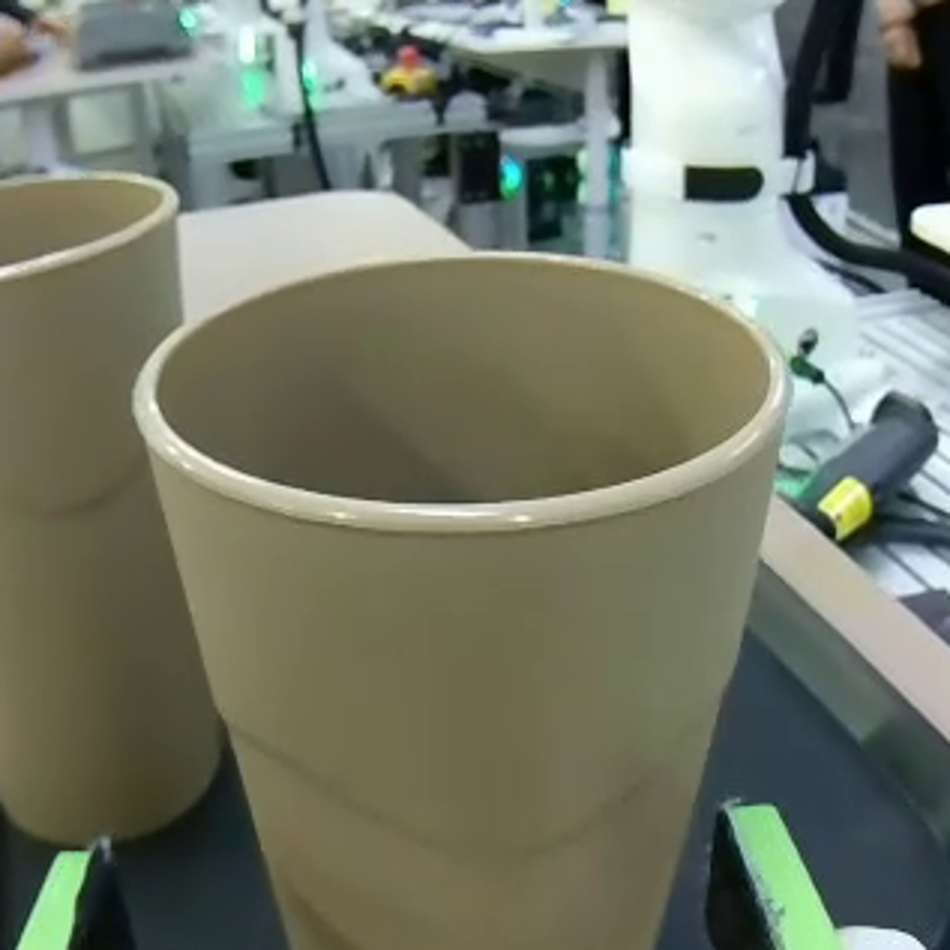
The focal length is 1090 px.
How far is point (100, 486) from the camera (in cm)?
21.7
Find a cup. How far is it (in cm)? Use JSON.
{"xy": [531, 585], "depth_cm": 11.2}
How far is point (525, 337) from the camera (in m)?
0.17
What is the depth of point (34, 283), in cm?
18.6
